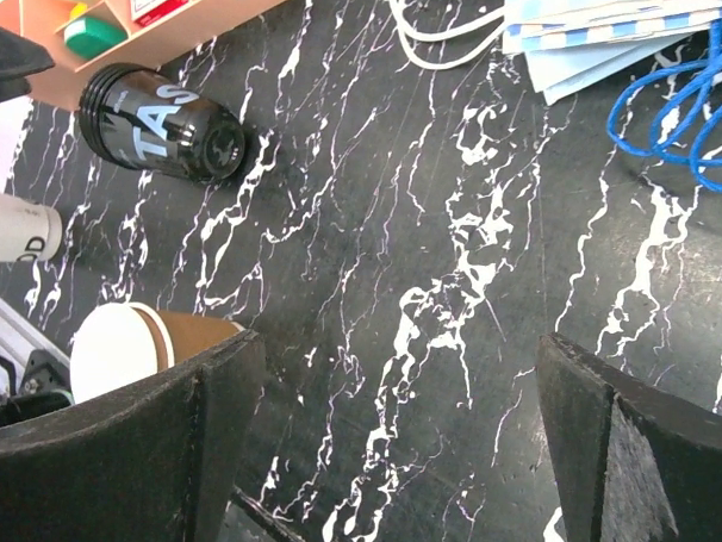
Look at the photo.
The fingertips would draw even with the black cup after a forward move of 26.5 centimeters.
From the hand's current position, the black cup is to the left.
